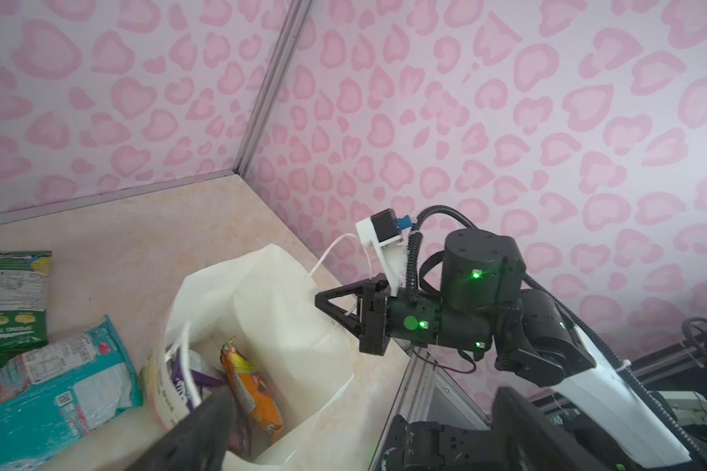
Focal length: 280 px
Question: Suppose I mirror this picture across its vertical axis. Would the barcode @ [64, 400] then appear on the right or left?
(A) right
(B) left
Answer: A

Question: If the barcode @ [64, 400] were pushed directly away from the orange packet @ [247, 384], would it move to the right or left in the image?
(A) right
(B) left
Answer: B

